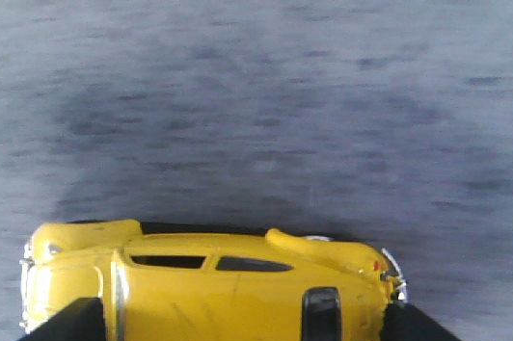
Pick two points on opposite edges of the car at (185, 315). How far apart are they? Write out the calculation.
Physical span: about 9.0 cm
Endpoints: (23, 305), (380, 328)
Apparent span = sqrt((380 - 23)^2 + (328 - 305)^2) = 358 px
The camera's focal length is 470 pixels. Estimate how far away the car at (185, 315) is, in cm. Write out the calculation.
Depth = focal length * physical span / apparent span = 470 * 9.0 / 358 = 11.8 cm
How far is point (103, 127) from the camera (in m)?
0.15
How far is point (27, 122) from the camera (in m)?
0.15
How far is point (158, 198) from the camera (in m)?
0.15
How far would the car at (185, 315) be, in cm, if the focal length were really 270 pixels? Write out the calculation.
Depth = focal length * physical span / apparent span = 270 * 9.0 / 358 = 6.8 cm
